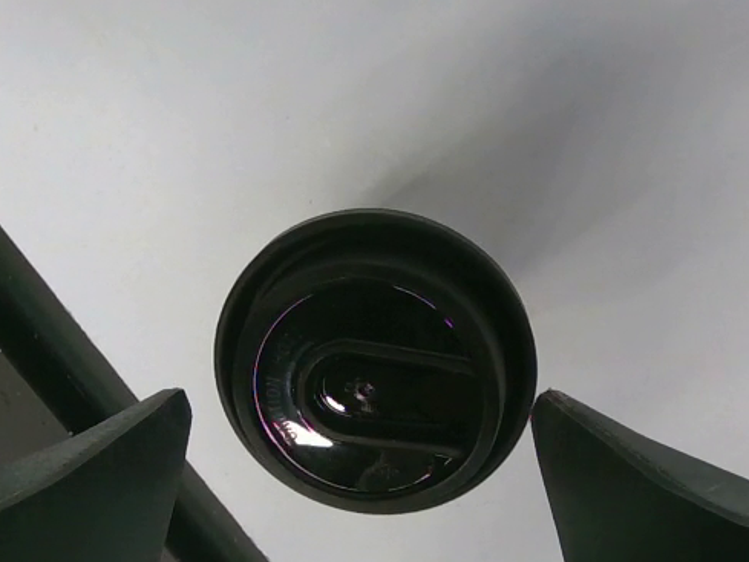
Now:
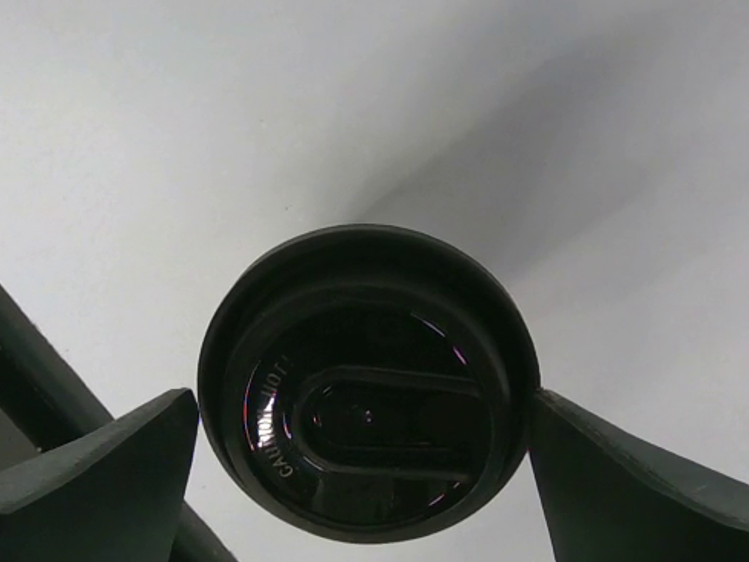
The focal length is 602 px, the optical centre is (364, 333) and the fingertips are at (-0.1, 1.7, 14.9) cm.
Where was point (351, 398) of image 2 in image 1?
[354, 370]
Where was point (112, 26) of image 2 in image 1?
[148, 27]
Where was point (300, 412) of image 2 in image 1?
[306, 382]
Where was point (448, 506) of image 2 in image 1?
[440, 480]
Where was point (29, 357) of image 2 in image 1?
[63, 344]
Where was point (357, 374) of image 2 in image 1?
[361, 348]
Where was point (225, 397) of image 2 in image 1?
[237, 366]
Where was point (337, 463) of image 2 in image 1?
[340, 432]
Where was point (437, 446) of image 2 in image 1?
[433, 422]
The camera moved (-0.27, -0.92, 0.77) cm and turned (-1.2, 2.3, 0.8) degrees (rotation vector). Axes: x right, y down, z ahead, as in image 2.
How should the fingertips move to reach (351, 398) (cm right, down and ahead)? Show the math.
In image 1: (354, 370)
Lens distortion: small
With the camera's turn undone = (354, 370) rotated by (1.2, -2.3, -0.8) degrees = (330, 358)
Shift in y = 358 - 398 = -40 px
Pixels from centre = 358 - 333 = 25 px
Depth = (focal length * move down - pixels from centre * move ahead) / shift = (602 * (-0.92) - 25 * 0.77) / (-40) = (-553.84 - 19.25) / (-40) = -573.09 / (-40) = 14.3 cm
Right of the camera = (x - centre x) * depth / focal length = (351 - 364) * 14.3 / 602 = -0.3 cm
Down from the camera = (y - centre y) * depth / focal length = (398 - 333) * 14.3 / 602 = 1.5 cm
From the fingertips = (right, down, depth) - fingertips = (-0.3, 1.5, 14.3) - (-0.1, 1.7, 14.9) = (-0.2, -0.2, -0.6) cm
Between the fingers? yes
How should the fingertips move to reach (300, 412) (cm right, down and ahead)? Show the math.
In image 1: (306, 382)
Lens distortion: small
With the camera's turn undone = (306, 382) rotated by (1.2, -2.3, -0.8) degrees = (282, 371)
Shift in y = 371 - 412 = -41 px
Pixels from centre = 371 - 333 = 38 px
Depth = (focal length * move down - pixels from centre * move ahead) / shift = (602 * (-0.92) - 38 * 0.77) / (-41) = (-553.84 - 29.26) / (-41) = -583.1 / (-41) = 14.2 cm
Right of the camera = (x - centre x) * depth / focal length = (300 - 364) * 14.2 / 602 = -1.5 cm
Down from the camera = (y - centre y) * depth / focal length = (412 - 333) * 14.2 / 602 = 1.9 cm
From the fingertips = (right, down, depth) - fingertips = (-1.5, 1.9, 14.2) - (-0.1, 1.7, 14.9) = (-1.4, 0.2, -0.7) cm
Between the fingers? yes
